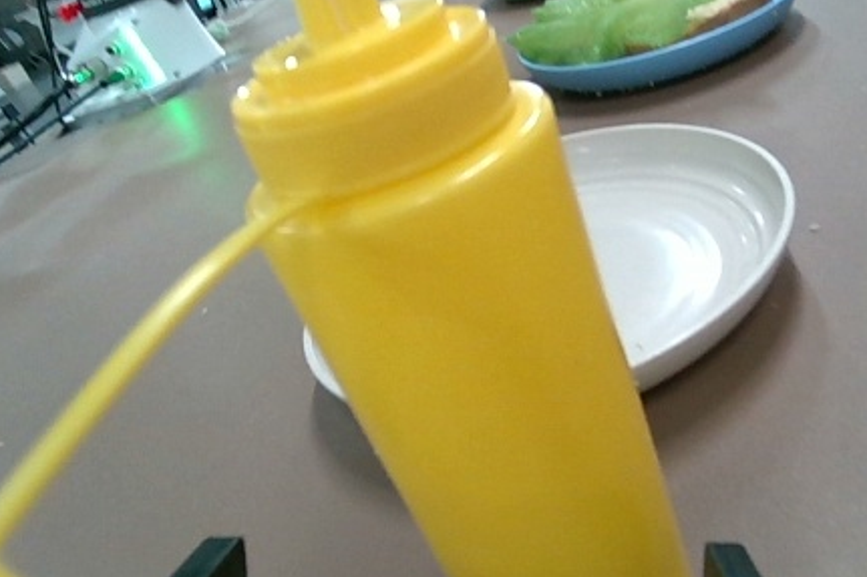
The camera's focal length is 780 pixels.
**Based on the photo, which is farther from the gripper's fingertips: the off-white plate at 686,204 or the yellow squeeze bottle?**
the off-white plate

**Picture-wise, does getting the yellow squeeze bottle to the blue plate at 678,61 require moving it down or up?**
up

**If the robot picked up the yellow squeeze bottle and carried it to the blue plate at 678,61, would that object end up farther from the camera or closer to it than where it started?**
farther

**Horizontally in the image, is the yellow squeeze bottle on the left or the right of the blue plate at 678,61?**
left

